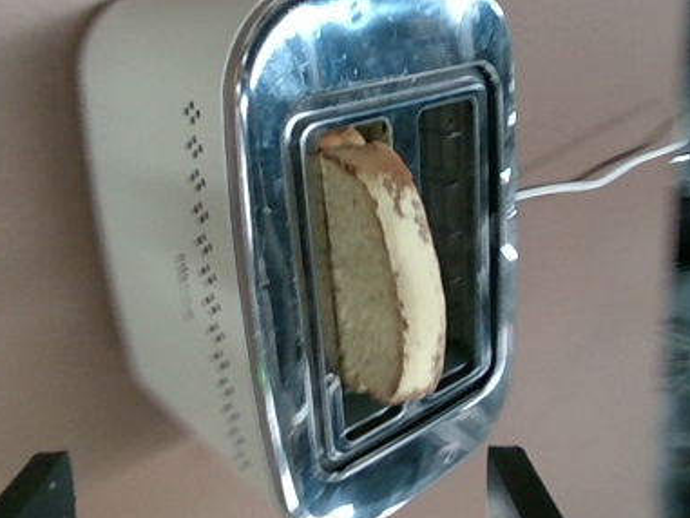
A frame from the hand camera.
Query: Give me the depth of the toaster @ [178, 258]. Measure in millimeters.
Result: 305 millimeters from the camera.
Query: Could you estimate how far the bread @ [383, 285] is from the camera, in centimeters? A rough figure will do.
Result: That's 25 centimeters.
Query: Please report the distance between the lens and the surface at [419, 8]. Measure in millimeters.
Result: About 273 millimeters from the camera.
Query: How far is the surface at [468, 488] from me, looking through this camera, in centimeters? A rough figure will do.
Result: It's roughly 71 centimeters from the lens.
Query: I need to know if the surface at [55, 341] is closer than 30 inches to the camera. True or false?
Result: true
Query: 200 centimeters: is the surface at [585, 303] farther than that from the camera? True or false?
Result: false
